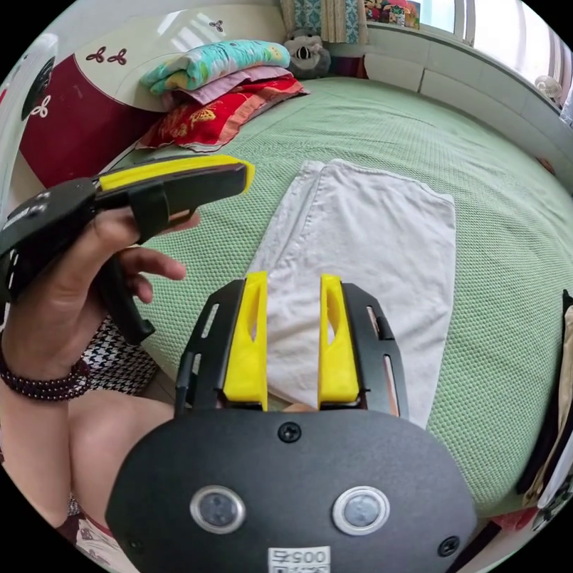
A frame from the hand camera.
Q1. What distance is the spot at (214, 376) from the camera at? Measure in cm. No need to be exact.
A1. 7 centimeters

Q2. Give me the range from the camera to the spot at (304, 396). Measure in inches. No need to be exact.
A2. 8 inches

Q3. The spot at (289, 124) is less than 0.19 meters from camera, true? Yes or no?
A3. no

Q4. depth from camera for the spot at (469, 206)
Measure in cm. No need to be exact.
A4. 26 centimeters

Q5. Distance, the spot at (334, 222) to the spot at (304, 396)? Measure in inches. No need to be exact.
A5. 9 inches

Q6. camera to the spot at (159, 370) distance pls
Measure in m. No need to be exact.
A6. 0.68 meters

